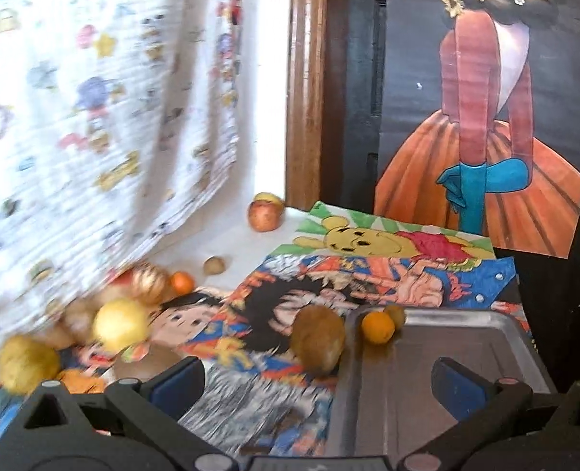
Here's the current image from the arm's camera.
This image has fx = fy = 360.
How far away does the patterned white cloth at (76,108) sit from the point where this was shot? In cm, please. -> 28.5
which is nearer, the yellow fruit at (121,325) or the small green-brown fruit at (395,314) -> yellow fruit
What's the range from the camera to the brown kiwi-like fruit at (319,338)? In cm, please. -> 29.6
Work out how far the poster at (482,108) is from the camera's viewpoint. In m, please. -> 0.750
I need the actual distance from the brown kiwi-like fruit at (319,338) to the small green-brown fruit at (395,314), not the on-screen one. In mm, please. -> 105
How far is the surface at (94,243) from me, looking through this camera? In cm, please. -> 34.5
